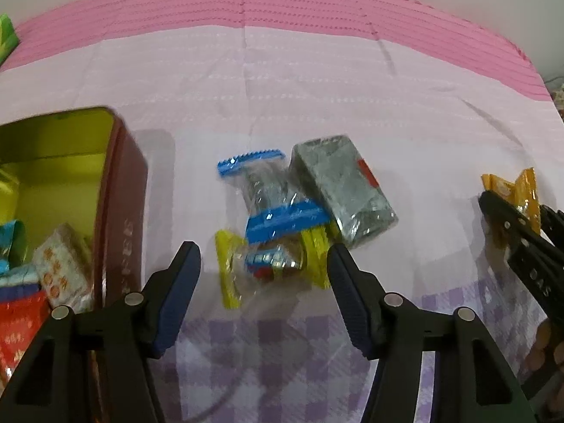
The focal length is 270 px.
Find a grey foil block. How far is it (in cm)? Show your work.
Position in the image: (344, 187)
Edge pixels: (311, 140), (373, 237)
Apparent span = √((373 − 311)² + (237 − 140)²) = 115 px
Actual span ≈ 6.1 cm
Distance from the camera = focal length × actual span ÷ apparent span = 270 × 6.1 ÷ 115 = 14.3 cm
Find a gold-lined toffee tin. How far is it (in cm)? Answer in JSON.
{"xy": [124, 196], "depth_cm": 11.9}
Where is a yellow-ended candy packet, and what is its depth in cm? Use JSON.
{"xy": [272, 265], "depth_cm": 11.7}
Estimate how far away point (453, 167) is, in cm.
17.2
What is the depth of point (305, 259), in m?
0.12
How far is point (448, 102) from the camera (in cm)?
20.5
